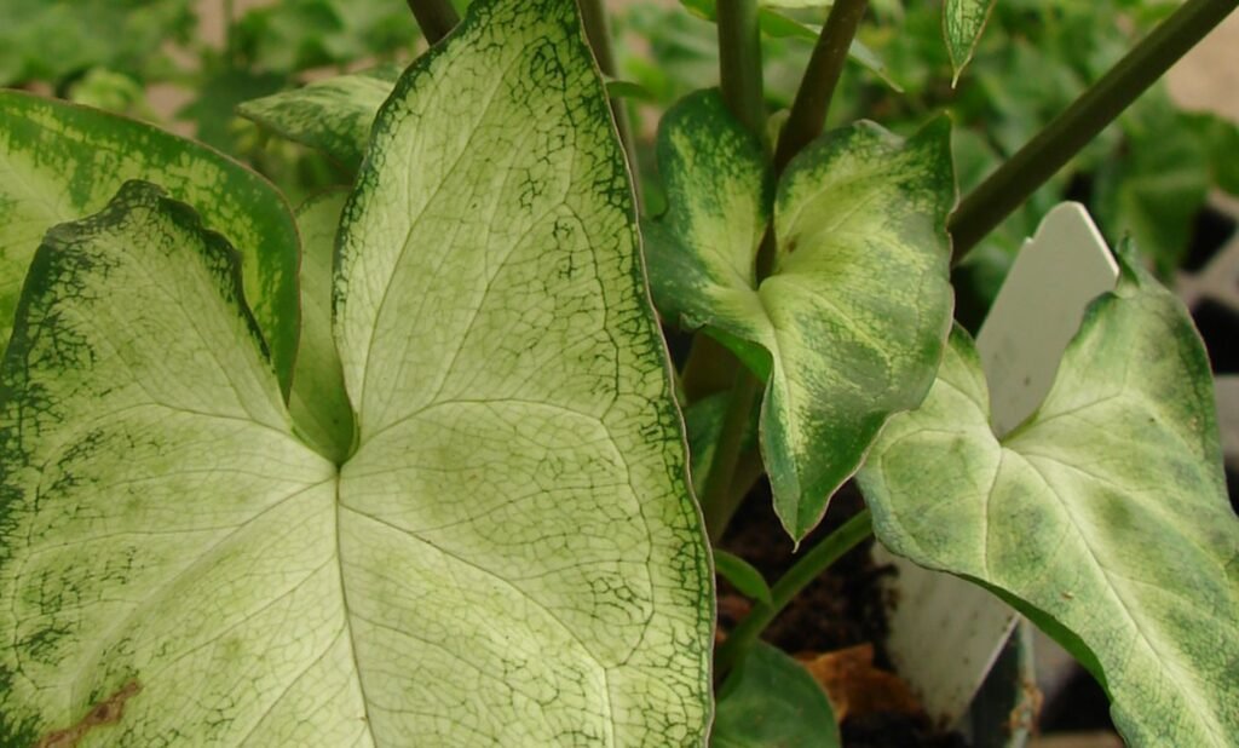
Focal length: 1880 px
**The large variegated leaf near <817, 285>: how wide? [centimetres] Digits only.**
5.1

